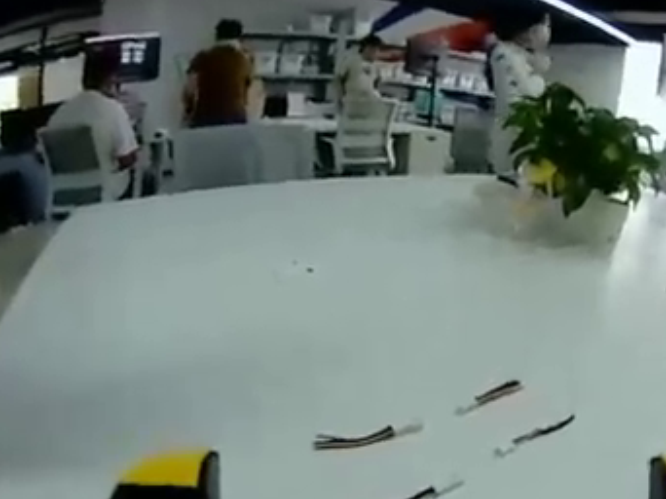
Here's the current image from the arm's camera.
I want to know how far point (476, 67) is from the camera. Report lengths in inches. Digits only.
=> 220.8
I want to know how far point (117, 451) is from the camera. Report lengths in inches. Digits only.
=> 11.4
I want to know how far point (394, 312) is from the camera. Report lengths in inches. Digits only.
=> 20.1
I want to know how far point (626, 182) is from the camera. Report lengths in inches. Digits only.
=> 25.8
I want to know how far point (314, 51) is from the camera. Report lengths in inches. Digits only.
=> 233.0
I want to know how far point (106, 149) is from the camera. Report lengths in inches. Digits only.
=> 84.9
